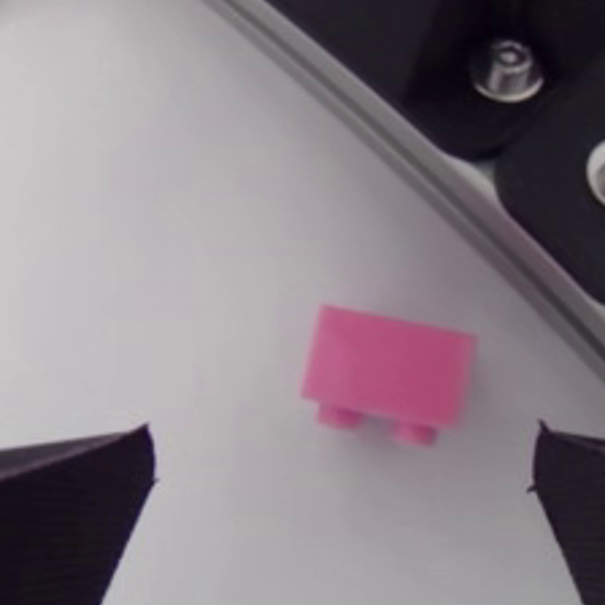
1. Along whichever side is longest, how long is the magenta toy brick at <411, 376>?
around 3.2 cm
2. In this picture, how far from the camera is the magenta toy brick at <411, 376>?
Looks like 11.8 cm.
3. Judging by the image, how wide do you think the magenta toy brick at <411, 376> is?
1.9 cm
